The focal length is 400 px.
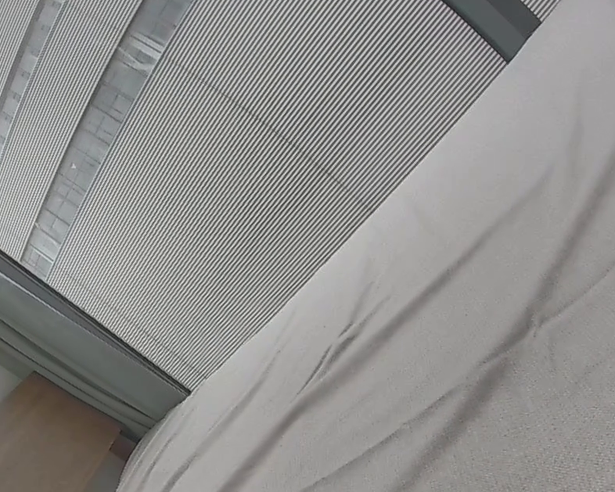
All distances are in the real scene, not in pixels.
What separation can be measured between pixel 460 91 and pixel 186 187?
2.431 ft

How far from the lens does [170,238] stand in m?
1.153

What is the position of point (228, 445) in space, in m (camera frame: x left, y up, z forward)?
(0.118, -0.323, 0.608)

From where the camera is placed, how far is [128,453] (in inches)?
46.20

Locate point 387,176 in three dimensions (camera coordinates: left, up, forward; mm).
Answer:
(-202, 176, 1094)

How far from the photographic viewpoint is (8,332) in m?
1.054

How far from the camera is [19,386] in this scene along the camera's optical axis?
1043 millimetres

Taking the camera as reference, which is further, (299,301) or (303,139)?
(303,139)

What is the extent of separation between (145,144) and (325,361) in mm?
830

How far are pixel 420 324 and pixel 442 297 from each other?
0.038 m

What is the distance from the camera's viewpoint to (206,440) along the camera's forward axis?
0.709m

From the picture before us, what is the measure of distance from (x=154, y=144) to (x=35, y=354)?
774 millimetres

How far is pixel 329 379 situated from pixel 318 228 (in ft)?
2.129

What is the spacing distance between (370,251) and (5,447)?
1.109 metres

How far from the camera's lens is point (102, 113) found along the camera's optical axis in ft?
3.523

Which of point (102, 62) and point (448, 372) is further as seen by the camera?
point (102, 62)

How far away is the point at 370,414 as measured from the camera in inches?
15.43

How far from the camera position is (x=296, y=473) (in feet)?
1.316

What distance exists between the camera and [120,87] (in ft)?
3.468

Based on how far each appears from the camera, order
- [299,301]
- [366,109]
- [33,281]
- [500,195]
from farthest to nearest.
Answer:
1. [33,281]
2. [366,109]
3. [299,301]
4. [500,195]

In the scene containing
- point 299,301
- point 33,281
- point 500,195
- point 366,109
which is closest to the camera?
point 500,195

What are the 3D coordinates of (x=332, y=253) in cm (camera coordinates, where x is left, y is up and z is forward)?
(-6.7, -1.8, 114.0)

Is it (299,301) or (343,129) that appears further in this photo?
(343,129)
